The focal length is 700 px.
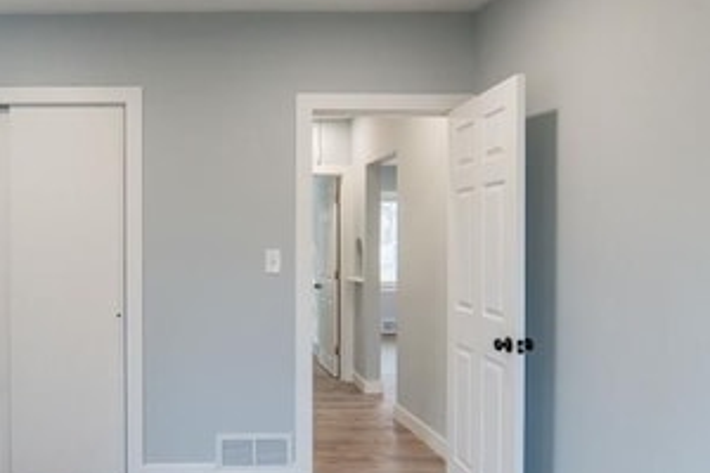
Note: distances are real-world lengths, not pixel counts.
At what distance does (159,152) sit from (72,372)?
1.26 metres

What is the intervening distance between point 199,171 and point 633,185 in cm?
200

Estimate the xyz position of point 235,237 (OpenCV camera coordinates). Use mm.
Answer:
(-642, 9, 3645)

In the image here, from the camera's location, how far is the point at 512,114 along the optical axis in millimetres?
3067

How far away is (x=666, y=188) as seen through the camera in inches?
97.6

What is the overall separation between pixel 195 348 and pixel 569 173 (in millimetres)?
1938

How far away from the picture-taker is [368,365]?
643cm

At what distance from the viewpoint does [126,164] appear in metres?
3.55

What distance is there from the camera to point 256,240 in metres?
3.67

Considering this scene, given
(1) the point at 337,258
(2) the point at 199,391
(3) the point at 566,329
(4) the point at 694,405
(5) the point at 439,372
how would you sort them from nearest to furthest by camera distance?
(4) the point at 694,405 < (3) the point at 566,329 < (2) the point at 199,391 < (5) the point at 439,372 < (1) the point at 337,258

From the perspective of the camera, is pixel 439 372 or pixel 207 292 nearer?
pixel 207 292

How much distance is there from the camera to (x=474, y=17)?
3.92 meters

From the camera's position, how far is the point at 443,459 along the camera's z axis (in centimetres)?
425

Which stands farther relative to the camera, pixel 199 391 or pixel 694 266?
pixel 199 391

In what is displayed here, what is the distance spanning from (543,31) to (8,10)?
8.30 ft

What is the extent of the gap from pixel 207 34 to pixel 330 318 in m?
4.22

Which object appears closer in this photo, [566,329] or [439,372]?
[566,329]

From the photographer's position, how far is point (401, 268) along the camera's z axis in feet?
17.3

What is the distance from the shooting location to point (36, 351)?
11.3 ft

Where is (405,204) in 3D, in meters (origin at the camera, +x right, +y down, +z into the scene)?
(0.33, -0.22, 5.29)

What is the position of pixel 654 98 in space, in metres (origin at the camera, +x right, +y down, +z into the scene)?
(0.94, -0.44, 2.55)

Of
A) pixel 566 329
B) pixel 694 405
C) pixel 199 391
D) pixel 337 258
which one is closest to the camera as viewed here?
pixel 694 405

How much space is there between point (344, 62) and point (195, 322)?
156cm
